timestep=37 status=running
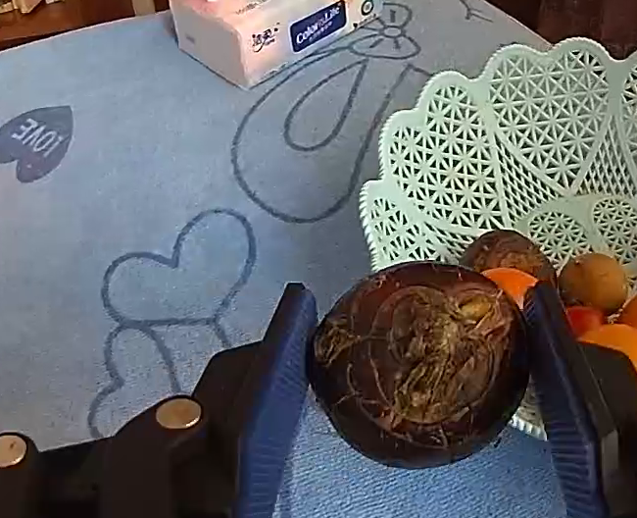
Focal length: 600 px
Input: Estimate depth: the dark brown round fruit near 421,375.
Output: Its depth is about 10.2 centimetres.
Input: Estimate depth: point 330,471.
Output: Its depth is about 20.6 centimetres.
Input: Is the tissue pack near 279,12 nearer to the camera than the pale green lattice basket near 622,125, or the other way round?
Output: Should be the pale green lattice basket.
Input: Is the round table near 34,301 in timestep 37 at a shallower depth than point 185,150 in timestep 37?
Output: Yes.
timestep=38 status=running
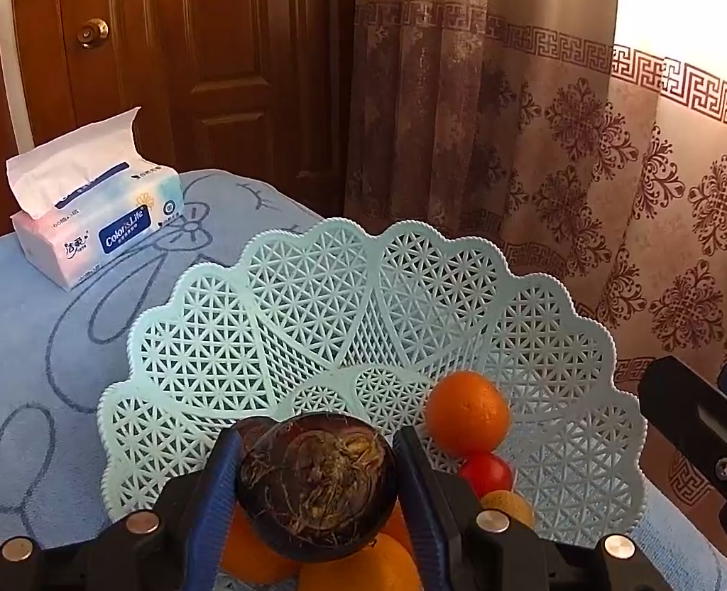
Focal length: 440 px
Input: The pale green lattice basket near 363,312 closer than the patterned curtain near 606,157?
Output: Yes.
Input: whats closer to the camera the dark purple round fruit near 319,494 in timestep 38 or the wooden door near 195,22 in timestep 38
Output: The dark purple round fruit is the nearer one.
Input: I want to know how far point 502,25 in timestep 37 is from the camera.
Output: Approximately 41.2 centimetres.
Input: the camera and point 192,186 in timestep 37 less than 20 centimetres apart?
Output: No.
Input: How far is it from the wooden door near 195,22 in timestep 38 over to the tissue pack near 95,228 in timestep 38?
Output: ~81.7 centimetres
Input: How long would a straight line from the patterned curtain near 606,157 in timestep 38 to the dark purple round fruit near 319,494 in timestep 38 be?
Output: Best guess: 60.9 centimetres.
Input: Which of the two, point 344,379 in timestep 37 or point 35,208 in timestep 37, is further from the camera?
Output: Farther: point 35,208 in timestep 37
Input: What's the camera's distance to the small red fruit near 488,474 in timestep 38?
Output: Maybe 15.9 centimetres.
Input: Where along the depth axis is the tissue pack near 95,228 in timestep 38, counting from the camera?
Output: Looks like 27.4 centimetres.
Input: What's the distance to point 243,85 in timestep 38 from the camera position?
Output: Its depth is about 94.5 centimetres.
